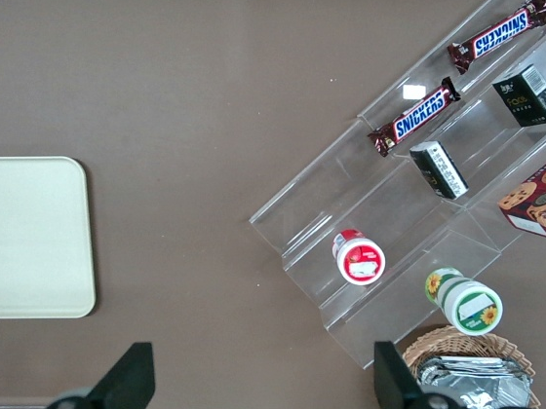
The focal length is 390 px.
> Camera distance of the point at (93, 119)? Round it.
61 cm from the camera.
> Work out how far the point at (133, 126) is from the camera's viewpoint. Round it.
About 61 cm from the camera.
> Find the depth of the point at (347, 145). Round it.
The depth is 59 cm.
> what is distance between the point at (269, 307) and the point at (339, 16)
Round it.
The distance is about 46 cm.
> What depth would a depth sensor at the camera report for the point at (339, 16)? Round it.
Roughly 57 cm from the viewpoint.
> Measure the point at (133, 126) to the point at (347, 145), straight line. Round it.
About 33 cm, straight-line.
